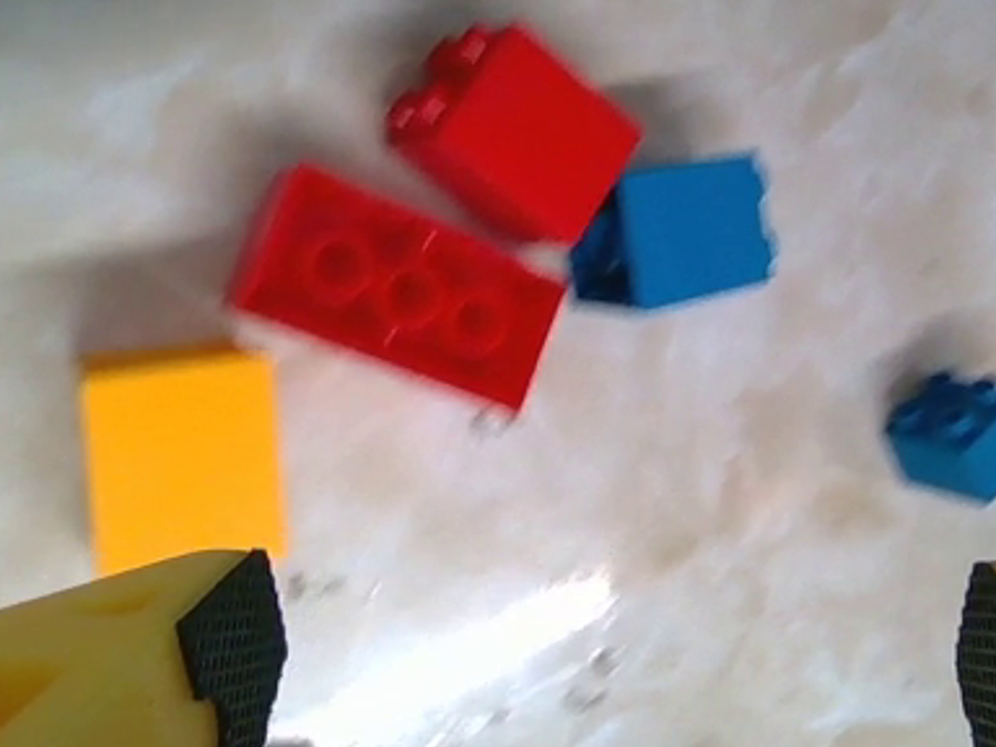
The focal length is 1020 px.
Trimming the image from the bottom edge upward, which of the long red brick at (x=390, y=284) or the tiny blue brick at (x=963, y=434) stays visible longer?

the long red brick

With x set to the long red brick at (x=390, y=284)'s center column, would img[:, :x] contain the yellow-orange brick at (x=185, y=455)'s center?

yes

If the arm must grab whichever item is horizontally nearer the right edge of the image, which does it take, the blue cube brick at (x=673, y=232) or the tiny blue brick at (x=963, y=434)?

the tiny blue brick

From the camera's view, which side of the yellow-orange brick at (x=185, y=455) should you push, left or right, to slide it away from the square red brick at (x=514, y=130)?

right

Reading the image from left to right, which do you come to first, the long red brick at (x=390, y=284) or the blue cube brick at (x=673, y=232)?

the long red brick

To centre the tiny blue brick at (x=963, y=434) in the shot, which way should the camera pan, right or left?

right

